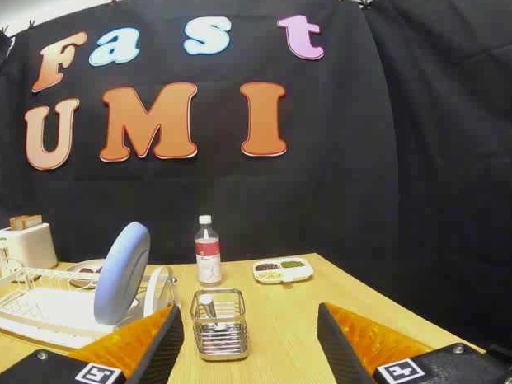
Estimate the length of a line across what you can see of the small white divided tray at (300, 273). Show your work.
True size ~ 14.8 cm
Opposite edges: (253, 273), (312, 267)
Size in the image = sqrt((312 - 253)**2 + (273 - 267)**2) = 59 px
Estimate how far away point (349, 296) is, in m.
0.483
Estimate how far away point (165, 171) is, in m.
0.842
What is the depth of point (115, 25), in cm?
79.3
